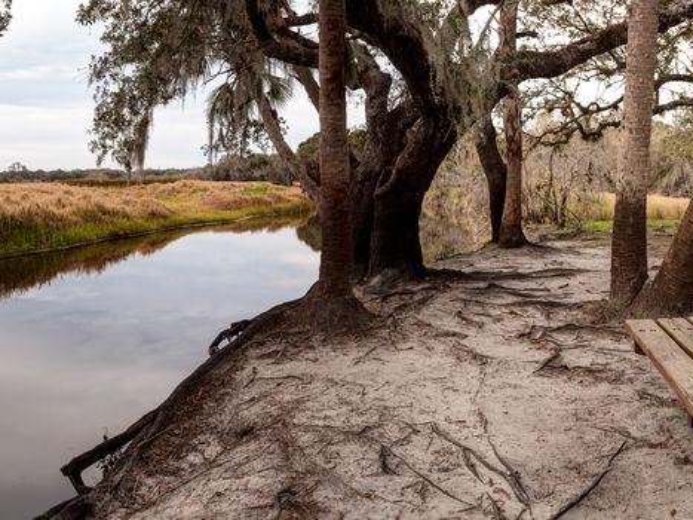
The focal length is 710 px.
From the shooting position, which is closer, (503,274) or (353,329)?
(353,329)

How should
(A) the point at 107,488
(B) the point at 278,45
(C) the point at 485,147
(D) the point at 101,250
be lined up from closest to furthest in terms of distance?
(A) the point at 107,488
(B) the point at 278,45
(C) the point at 485,147
(D) the point at 101,250

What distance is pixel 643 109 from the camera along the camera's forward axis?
280 inches

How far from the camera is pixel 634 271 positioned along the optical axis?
7559mm

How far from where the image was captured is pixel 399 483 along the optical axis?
12.7ft

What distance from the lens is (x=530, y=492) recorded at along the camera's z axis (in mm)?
3696

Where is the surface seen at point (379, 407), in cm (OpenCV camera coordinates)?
(22, 104, 505)

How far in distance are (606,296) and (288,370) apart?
4.60 metres

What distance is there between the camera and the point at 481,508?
3.55m

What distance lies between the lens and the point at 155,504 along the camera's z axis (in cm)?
397

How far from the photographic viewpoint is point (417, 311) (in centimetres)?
838

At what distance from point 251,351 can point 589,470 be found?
3.87m

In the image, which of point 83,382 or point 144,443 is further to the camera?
point 83,382

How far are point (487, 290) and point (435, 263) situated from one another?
15.7 ft

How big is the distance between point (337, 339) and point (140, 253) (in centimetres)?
1613

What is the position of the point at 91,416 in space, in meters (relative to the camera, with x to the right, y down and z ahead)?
(-2.60, 1.59, 7.06)

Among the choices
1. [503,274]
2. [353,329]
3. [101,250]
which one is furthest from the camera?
[101,250]

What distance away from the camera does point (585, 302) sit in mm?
8433

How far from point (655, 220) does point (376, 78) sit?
15.7 m

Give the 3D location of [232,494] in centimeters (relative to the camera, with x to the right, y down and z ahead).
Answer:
(-63, 128, 387)

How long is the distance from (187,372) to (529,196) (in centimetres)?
1678

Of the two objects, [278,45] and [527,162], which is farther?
[527,162]

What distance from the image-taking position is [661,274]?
22.9ft
